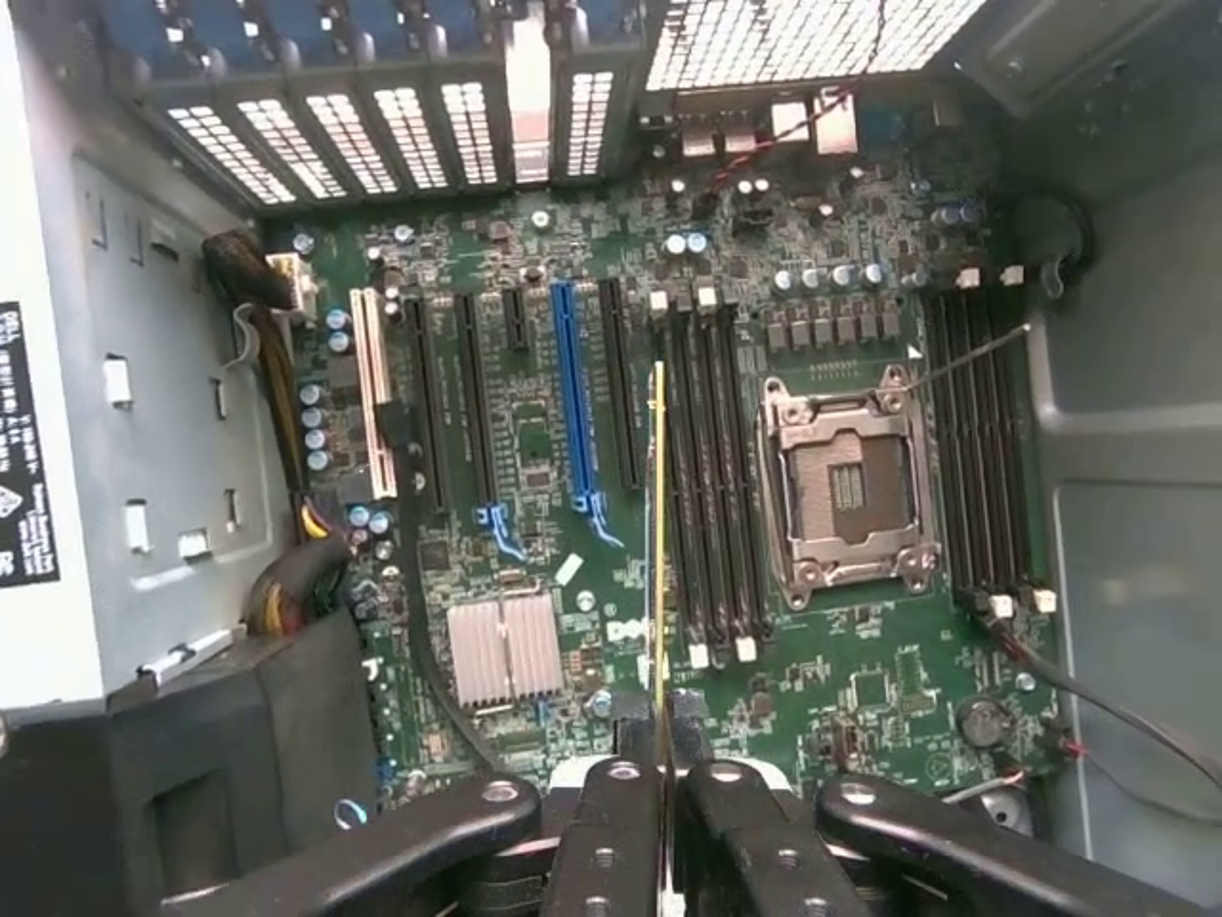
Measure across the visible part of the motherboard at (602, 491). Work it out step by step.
True size: about 30.4 cm
Endpoints: (347, 520), (1032, 444)
Apparent size = sqrt((1032 - 347)^2 + (520 - 444)^2) = 689 px
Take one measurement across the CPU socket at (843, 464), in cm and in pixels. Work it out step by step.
True size: about 8.2 cm
Endpoints: (835, 395), (858, 581)
Apparent size = sqrt((858 - 835)^2 + (581 - 395)^2) = 187 px
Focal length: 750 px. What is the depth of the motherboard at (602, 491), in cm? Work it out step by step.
Distance = focal length * true size / apparent size = 750 * 30.4 / 689 = 33.1 cm
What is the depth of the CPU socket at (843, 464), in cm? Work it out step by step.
Distance = focal length * true size / apparent size = 750 * 8.2 / 187 = 32.9 cm
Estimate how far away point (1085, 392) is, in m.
0.315
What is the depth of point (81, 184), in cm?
18.8
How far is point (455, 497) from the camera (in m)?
0.321
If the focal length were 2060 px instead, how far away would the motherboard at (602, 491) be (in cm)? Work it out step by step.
Distance = focal length * true size / apparent size = 2060 * 30.4 / 689 = 90.9 cm
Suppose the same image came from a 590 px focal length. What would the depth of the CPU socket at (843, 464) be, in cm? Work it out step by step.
Distance = focal length * true size / apparent size = 590 * 8.2 / 187 = 25.9 cm
